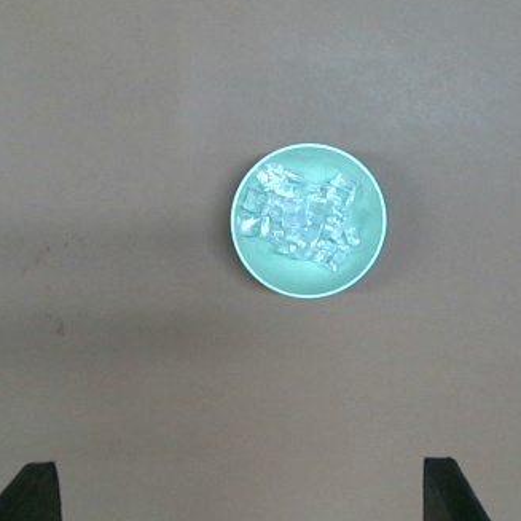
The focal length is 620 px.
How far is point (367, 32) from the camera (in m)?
0.561
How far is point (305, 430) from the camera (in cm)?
62.2
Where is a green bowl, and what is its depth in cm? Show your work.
Position in the image: (290, 276)
Edge pixels: (309, 144), (309, 297)
Span in the image = 297 - 144 = 153 px
True span ~ 13.7 cm
Distance from the camera = focal length * true span / span in the image = 620 * 13.7 / 153 = 55.5 cm
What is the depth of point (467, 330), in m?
0.608
